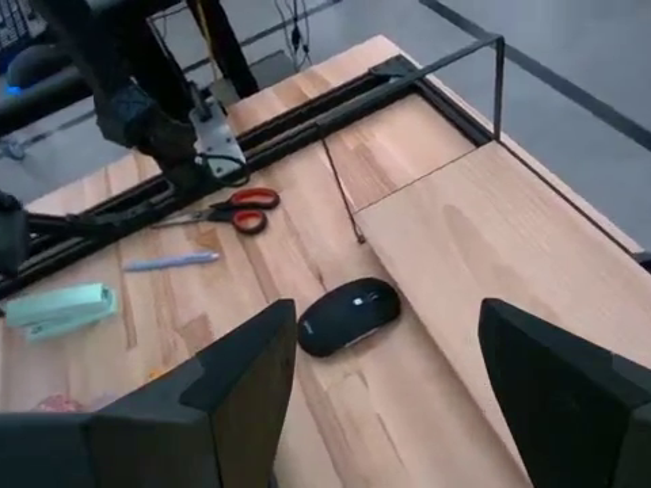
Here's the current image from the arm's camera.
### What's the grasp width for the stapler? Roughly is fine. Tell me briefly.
Best guess: 6 centimetres.

